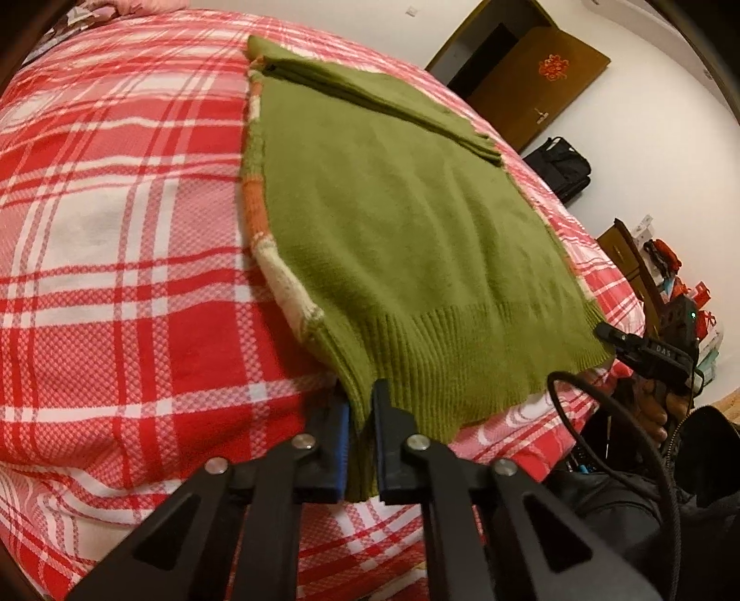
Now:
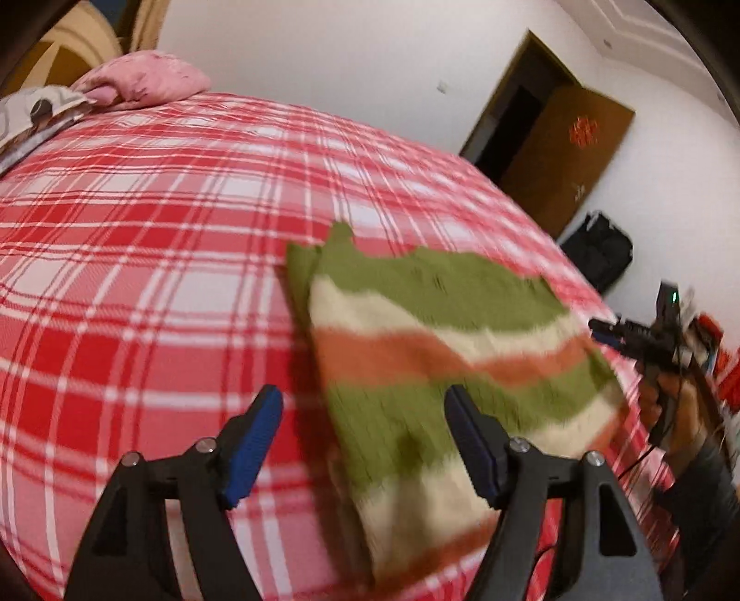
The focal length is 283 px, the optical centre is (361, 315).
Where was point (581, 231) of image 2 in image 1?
[541, 150]
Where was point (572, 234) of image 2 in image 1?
[532, 152]
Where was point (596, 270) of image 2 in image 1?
[554, 184]
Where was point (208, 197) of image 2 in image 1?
[202, 36]
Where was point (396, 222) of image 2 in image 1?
[326, 57]
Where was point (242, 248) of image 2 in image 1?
[222, 45]
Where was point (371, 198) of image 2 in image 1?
[311, 48]
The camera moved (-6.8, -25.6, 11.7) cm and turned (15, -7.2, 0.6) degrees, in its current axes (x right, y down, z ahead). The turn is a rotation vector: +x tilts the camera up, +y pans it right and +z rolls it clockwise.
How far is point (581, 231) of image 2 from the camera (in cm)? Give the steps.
Same point in image 1: (541, 150)
Lens distortion: too large to triangulate
Estimated depth ≈ 176.2 cm
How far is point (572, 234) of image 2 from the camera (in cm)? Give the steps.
Same point in image 1: (532, 152)
Lens distortion: too large to triangulate
Estimated depth ≈ 184.3 cm
